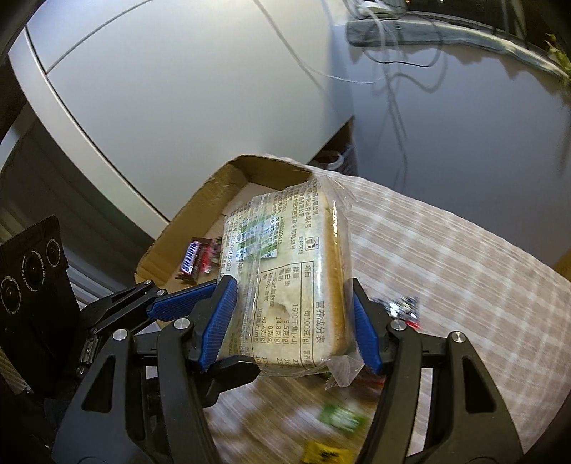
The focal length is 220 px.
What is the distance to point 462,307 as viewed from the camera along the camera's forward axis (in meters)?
0.163

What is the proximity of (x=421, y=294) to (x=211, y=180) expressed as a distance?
1.098 ft

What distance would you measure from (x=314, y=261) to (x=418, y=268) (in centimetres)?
17.4

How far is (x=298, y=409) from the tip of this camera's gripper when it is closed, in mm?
150

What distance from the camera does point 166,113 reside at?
273 millimetres

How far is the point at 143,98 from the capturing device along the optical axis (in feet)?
0.767

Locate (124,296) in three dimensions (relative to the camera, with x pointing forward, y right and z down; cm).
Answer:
(12.9, -12.5, 5.4)

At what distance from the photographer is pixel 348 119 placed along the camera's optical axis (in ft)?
2.090

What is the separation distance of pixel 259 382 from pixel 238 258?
0.159 m

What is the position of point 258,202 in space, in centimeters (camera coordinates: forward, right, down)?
(14.1, -1.8, -1.5)

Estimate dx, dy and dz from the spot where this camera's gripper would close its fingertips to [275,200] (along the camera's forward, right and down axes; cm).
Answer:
(0.2, -0.8, -5.2)

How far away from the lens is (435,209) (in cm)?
23.8

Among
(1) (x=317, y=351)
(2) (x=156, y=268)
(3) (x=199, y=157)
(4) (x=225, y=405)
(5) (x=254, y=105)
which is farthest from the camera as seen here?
(5) (x=254, y=105)

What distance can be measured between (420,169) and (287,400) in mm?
729

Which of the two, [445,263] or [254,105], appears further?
[254,105]

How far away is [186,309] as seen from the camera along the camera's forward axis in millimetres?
130

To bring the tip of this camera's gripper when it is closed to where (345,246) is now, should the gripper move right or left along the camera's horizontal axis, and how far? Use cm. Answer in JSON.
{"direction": "right", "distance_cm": 2.9}

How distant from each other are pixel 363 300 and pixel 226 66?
0.408m

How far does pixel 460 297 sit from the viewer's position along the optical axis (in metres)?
0.169

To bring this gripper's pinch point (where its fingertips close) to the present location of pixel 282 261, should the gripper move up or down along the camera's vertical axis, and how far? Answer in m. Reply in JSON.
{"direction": "up", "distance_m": 0.019}

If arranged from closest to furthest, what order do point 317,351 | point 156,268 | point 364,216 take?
point 317,351 → point 364,216 → point 156,268

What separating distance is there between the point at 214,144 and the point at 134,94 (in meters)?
0.176

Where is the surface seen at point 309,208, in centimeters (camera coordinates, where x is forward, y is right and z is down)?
(11.3, 1.2, -0.9)

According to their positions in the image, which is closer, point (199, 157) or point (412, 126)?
point (199, 157)

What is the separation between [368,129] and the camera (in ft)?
2.158

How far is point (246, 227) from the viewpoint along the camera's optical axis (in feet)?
0.453

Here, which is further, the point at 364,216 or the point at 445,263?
the point at 364,216
